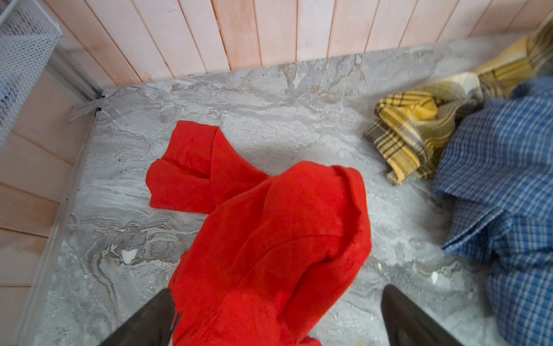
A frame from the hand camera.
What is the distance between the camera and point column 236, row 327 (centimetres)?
16.2 centimeters

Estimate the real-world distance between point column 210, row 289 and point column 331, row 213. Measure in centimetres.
11.7 centimeters

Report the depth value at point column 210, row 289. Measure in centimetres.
17.5 centimeters

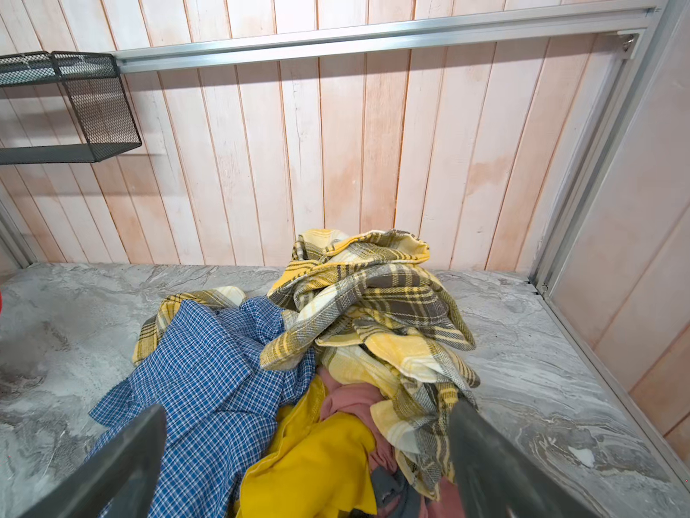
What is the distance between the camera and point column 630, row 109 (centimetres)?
44.2 centimeters

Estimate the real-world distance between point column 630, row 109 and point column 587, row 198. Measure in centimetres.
12.2 centimeters

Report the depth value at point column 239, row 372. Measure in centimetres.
28.9 centimeters

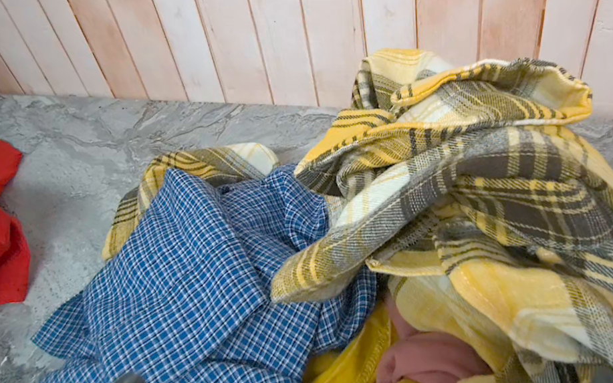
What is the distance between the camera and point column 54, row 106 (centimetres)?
73.0 centimeters

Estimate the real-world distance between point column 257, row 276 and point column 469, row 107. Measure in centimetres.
16.8 centimeters

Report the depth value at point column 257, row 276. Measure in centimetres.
30.6 centimeters

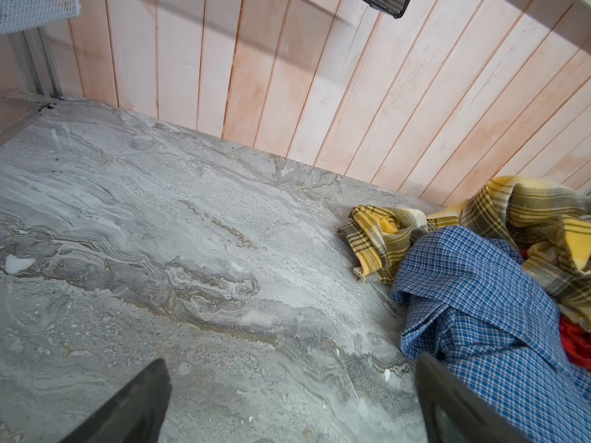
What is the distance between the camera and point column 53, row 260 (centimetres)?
23.5 centimeters

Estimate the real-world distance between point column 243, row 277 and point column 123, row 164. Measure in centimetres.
23.1 centimeters

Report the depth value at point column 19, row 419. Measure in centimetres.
16.3 centimeters

